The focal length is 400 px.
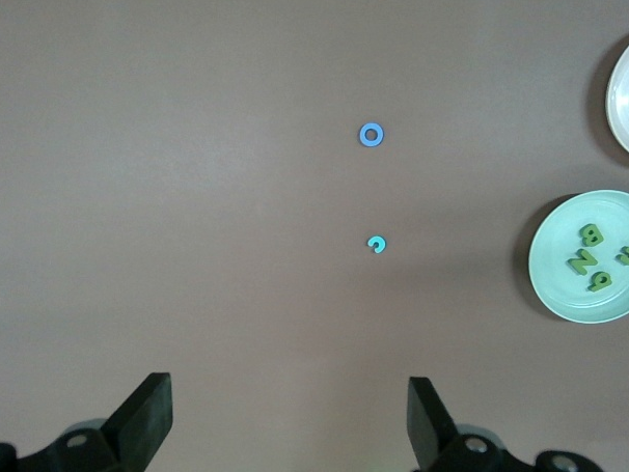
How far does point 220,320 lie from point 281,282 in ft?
0.376

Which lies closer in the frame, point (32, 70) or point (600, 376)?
point (32, 70)

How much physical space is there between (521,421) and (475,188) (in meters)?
0.390

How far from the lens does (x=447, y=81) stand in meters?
0.570

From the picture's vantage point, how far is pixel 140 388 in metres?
0.134

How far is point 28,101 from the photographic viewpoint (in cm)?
58.4

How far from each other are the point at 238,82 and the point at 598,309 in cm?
63.3

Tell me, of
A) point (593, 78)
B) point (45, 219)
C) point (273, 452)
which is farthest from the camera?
point (273, 452)

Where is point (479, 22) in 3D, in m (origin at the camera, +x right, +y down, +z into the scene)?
(0.228, -0.296, 0.558)

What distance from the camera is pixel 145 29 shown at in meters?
0.567

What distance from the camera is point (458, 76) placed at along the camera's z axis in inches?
22.38

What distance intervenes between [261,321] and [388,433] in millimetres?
282

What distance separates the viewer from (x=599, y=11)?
0.553m

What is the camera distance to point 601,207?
0.581 metres

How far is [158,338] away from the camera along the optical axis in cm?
63.4

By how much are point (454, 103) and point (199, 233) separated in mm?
418

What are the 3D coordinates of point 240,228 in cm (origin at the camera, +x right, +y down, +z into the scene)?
(-11.2, -1.1, 60.7)

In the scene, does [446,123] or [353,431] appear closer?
[446,123]

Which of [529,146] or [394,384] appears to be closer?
[529,146]

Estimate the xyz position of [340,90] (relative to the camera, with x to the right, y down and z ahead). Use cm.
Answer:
(3.8, -20.6, 57.5)

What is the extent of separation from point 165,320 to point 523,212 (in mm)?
572

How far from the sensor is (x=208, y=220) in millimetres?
605

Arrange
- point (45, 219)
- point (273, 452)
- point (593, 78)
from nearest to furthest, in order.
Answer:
point (593, 78) → point (45, 219) → point (273, 452)
